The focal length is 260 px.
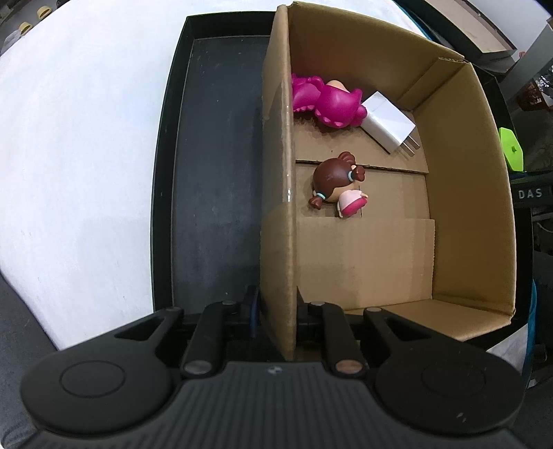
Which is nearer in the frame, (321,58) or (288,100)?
(288,100)

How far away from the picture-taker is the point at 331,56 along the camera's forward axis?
156 millimetres

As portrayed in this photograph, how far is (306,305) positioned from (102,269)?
17.9 centimetres

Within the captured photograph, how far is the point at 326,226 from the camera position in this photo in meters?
0.194

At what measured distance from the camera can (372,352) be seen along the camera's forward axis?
3.12 inches

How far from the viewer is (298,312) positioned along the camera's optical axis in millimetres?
105

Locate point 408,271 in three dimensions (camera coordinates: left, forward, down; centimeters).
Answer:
(-11.4, 19.9, 3.5)

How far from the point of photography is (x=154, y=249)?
0.160m

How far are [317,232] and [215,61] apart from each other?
200 millimetres

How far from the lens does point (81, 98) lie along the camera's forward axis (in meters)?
0.202

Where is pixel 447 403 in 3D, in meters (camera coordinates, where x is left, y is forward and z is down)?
(-0.040, 0.039, 0.040)

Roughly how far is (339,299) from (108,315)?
19.6 cm

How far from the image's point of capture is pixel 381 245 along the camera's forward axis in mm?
198

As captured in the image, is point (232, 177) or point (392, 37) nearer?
point (392, 37)

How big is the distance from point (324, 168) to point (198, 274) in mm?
125

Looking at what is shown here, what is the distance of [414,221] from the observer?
202mm

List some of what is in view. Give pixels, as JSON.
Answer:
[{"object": "cardboard box", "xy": [280, 207]}]
